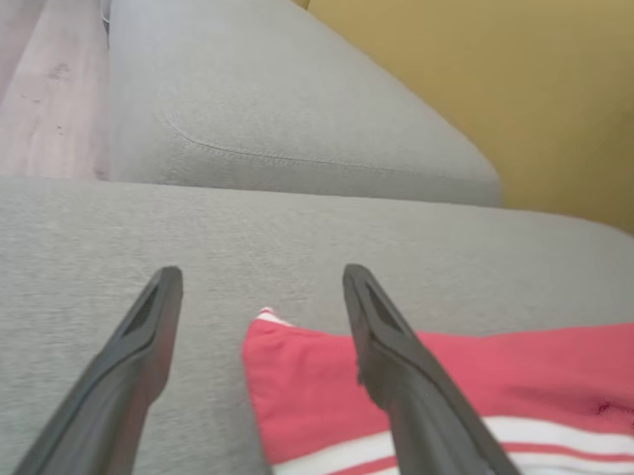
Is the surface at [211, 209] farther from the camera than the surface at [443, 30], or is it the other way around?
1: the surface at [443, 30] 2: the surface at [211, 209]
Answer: 1
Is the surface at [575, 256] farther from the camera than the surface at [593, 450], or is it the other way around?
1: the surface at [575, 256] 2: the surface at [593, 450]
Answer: 1
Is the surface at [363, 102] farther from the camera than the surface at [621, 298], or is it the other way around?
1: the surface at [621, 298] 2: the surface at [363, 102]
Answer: 2
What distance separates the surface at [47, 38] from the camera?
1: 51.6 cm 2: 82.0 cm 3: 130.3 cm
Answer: 3
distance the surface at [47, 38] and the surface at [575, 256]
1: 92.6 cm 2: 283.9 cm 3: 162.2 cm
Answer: 3
